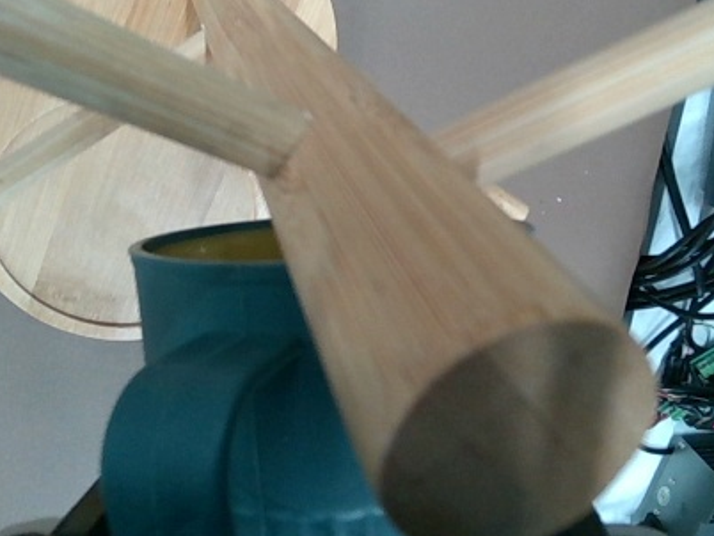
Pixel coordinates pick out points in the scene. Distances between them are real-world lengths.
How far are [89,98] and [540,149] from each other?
52 mm

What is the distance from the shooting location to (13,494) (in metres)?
0.40

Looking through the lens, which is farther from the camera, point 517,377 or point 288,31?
point 288,31

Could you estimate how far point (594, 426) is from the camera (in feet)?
0.18

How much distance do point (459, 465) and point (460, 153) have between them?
0.04 m

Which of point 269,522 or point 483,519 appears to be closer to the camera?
point 483,519

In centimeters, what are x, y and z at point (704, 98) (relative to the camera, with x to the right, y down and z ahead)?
(21.1, -10.3, 40.2)

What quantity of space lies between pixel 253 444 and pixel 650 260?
38.7 cm

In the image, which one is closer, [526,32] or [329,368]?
[329,368]

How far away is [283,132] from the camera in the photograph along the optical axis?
3.48 inches

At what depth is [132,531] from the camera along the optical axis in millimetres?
95

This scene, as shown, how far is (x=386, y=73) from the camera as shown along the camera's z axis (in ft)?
1.10

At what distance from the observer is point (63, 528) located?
0.12 metres

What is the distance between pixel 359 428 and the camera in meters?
0.06

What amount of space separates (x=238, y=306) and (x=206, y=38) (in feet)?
0.34

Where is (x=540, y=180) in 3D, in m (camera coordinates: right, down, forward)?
(0.107, -0.051, 0.392)

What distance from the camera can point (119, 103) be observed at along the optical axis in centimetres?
7.6

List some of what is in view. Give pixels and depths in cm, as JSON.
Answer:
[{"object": "cup", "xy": [261, 510], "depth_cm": 10.7}]
